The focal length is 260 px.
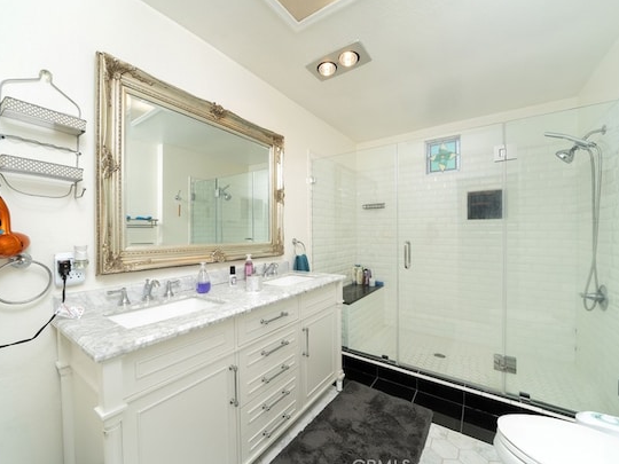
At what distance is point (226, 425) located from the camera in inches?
44.8

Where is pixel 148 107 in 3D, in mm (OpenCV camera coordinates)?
(-877, -678, 1379)

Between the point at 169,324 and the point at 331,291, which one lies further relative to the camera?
the point at 331,291

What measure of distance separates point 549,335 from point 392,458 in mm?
1808

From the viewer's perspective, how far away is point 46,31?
3.45 ft

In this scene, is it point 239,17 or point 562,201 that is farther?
point 562,201

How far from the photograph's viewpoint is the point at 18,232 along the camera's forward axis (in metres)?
0.99

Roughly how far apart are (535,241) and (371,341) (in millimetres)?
1723

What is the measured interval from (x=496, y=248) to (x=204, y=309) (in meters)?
2.57

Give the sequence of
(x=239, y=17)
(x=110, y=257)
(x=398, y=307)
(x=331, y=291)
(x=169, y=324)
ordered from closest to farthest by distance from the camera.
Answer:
(x=169, y=324) < (x=110, y=257) < (x=239, y=17) < (x=331, y=291) < (x=398, y=307)

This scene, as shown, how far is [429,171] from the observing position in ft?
9.08

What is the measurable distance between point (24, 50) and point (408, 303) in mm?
3183

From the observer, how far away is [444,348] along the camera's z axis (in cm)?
245

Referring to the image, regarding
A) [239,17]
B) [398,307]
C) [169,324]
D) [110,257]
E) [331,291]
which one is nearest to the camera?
[169,324]

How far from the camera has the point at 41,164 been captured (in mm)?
982

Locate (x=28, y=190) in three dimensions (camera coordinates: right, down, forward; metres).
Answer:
(-1.14, -0.17, 1.01)

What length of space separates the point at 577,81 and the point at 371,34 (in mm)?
1852

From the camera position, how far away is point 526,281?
2.26m

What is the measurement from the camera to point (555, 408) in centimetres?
167

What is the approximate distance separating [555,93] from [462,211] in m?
1.22

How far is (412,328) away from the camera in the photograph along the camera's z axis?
2710 millimetres

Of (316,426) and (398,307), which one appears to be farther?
(398,307)

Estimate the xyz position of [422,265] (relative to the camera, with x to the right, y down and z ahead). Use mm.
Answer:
(1207, 358, 2772)
